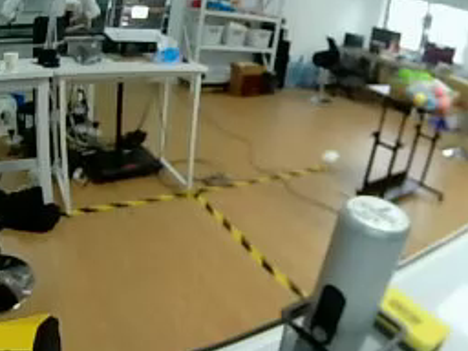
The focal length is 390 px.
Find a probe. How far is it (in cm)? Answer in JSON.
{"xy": [357, 265], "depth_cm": 23.7}
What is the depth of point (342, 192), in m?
2.60
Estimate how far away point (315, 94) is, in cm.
542.2
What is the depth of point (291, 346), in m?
0.27
